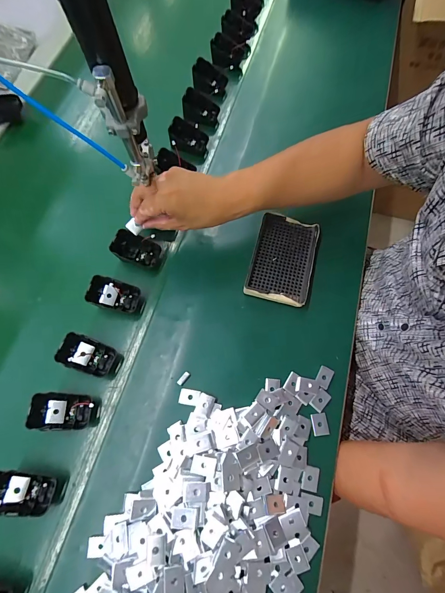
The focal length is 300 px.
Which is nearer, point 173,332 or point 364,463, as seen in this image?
point 364,463

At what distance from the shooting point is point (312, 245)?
0.476 meters

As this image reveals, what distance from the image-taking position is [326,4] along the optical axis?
0.760m

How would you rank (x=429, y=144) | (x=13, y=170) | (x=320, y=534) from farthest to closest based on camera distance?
(x=13, y=170)
(x=320, y=534)
(x=429, y=144)

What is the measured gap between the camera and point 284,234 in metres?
0.486

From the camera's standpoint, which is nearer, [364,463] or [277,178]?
[364,463]

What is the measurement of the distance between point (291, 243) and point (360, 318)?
159 millimetres

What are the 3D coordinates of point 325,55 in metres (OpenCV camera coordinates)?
(0.256, -0.588, 0.746)

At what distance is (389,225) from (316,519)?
1268 millimetres

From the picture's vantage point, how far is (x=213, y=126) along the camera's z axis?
602 millimetres

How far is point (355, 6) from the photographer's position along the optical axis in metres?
0.771

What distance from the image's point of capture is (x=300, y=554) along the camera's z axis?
13.06 inches

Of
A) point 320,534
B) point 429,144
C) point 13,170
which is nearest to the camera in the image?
point 429,144

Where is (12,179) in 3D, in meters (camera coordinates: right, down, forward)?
(-0.370, -0.205, 0.562)

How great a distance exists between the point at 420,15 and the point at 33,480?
1094 mm

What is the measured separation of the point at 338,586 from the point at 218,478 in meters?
0.881

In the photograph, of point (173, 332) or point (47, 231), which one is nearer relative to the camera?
point (173, 332)

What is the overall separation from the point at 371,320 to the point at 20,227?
616mm

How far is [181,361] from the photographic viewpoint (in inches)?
16.69

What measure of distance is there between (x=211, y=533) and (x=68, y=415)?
229 millimetres

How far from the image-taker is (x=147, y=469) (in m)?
0.367

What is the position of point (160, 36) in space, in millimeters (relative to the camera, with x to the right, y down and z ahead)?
(-251, -1076, 1312)

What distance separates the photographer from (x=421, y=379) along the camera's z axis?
12.08 inches
